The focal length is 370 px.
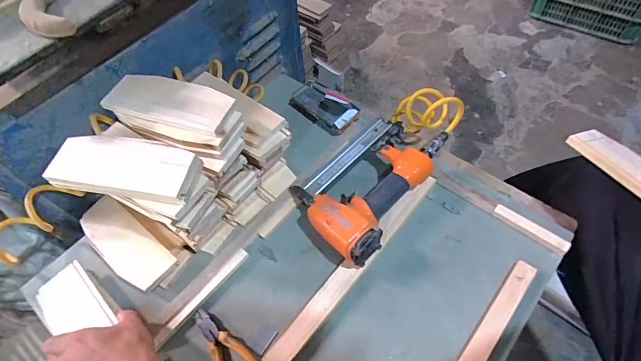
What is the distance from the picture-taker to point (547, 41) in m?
1.432

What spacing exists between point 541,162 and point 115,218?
3.840ft

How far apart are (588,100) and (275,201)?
1232mm

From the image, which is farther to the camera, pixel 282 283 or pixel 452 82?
pixel 452 82

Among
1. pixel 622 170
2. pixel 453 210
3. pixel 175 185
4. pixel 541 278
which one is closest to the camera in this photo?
pixel 175 185

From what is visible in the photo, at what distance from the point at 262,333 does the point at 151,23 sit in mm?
491

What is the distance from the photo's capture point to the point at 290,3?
814mm

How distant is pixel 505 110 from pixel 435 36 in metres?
0.454

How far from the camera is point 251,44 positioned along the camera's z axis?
0.771 metres

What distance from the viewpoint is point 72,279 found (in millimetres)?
536

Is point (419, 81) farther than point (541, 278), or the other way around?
point (419, 81)

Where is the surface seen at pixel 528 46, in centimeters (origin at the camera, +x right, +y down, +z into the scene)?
(79.2, -51.2, 142.2)

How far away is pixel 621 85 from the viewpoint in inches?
50.70

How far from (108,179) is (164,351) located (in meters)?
0.247

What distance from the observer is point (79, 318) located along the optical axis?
50.3cm

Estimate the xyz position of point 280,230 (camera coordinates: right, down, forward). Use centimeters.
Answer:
(-6.5, 8.1, 60.2)

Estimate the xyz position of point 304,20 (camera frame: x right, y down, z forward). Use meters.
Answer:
(-0.055, -0.548, 1.275)

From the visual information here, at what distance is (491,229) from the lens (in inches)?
22.43

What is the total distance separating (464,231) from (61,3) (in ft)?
2.126

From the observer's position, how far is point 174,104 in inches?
19.66

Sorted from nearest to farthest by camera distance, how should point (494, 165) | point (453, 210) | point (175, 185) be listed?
point (175, 185), point (453, 210), point (494, 165)

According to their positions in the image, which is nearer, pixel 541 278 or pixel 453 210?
pixel 541 278

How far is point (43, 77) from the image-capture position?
20.15 inches
